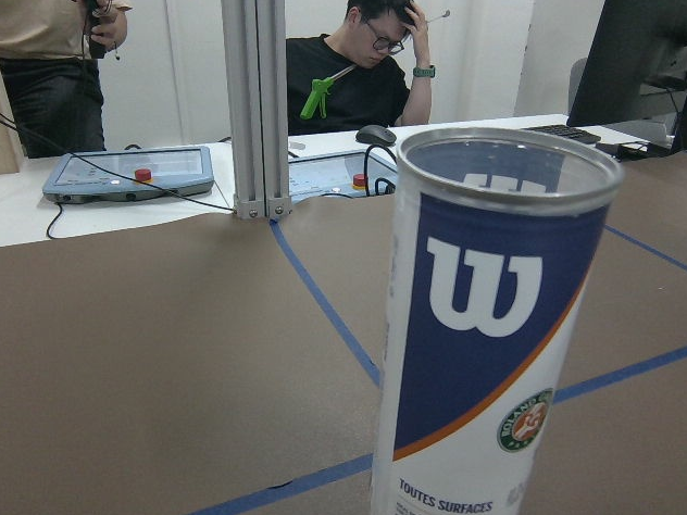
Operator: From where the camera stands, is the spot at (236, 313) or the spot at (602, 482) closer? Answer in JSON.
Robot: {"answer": "spot at (602, 482)"}
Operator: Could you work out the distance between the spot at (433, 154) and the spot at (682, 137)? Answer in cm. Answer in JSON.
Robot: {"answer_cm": 105.4}
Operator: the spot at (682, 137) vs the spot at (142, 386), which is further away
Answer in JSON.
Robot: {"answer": "spot at (682, 137)"}
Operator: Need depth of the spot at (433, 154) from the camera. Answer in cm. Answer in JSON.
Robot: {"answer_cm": 19.8}
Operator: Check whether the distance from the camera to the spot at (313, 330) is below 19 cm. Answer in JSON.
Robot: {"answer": false}
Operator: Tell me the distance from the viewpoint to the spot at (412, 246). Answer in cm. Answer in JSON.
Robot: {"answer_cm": 16.9}
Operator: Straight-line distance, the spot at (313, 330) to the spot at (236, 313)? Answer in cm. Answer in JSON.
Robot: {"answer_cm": 7.4}
